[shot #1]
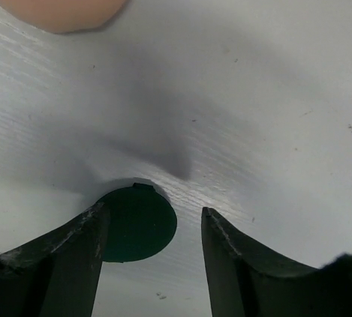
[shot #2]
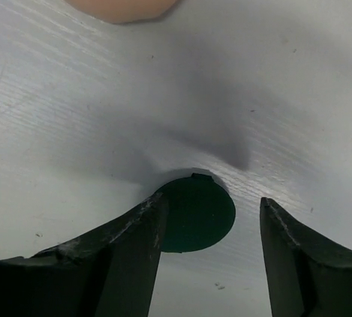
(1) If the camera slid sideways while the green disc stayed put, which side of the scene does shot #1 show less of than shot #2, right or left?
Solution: Left
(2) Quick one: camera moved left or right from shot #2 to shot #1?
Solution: Right
